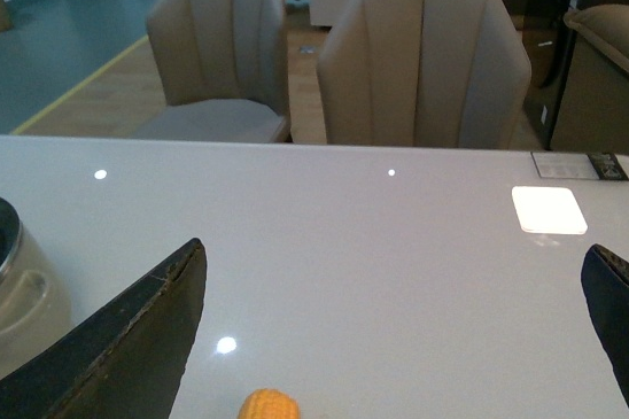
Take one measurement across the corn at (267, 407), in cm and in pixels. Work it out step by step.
Physical span ≈ 4.5 cm
Edge pixels: (241, 407), (297, 407)
Span in pixels = 297 - 241 = 56 px
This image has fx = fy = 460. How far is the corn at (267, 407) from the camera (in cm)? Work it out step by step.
Depth = focal length * physical span / span in pixels = 460 * 4.5 / 56 = 37.0 cm
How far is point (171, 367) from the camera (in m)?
0.084
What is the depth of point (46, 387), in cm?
6.1
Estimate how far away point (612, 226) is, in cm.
63.8
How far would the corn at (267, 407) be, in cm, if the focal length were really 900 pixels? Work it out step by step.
Depth = focal length * physical span / span in pixels = 900 * 4.5 / 56 = 72.3 cm
